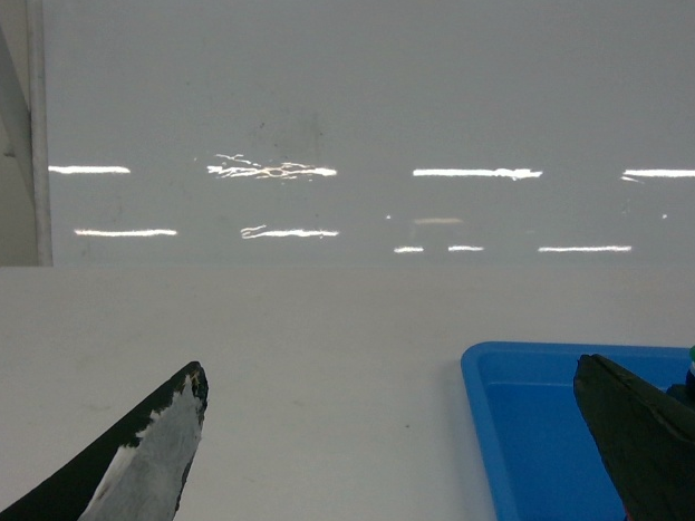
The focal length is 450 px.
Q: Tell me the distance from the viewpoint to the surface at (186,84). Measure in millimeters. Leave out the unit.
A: 587
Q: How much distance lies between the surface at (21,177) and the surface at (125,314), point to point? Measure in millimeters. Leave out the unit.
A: 277
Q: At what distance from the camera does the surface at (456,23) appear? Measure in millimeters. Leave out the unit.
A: 578
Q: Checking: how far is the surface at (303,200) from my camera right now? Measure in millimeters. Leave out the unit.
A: 608
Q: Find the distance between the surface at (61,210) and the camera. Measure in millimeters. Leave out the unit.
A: 604
